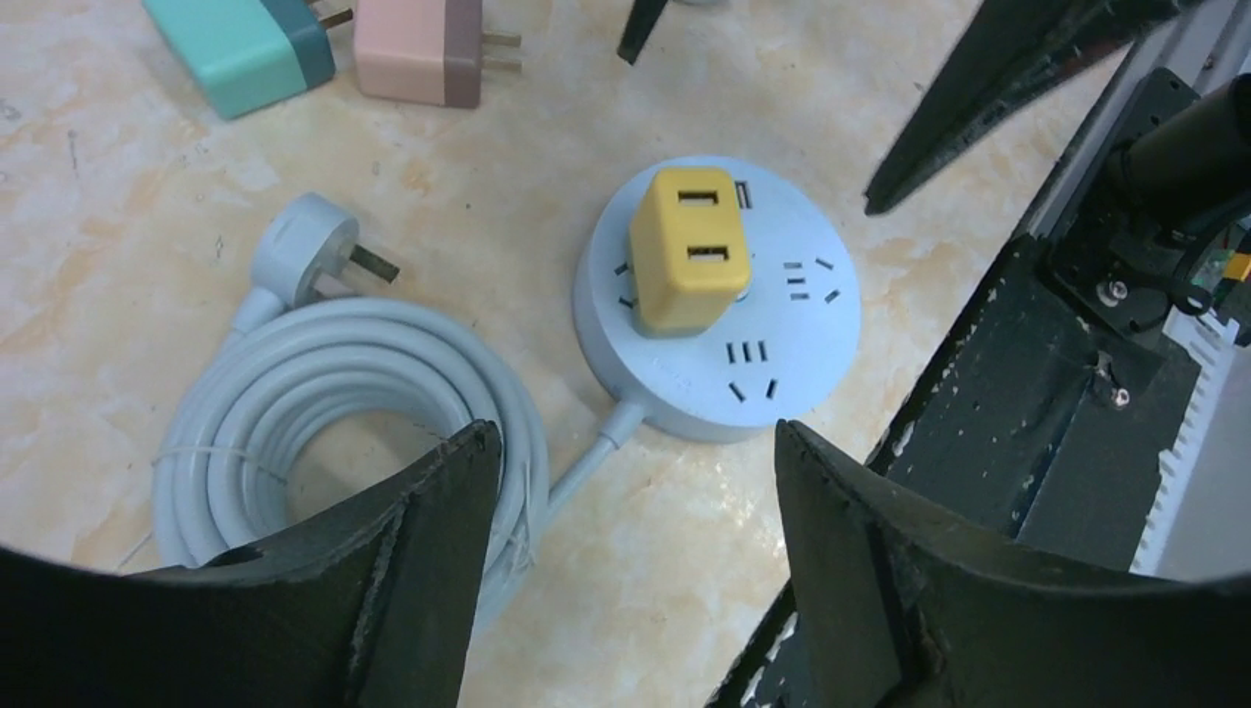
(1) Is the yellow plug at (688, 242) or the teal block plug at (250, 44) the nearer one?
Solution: the yellow plug
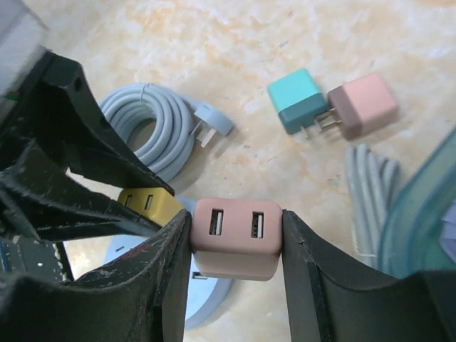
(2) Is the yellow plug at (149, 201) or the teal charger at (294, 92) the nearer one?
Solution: the yellow plug
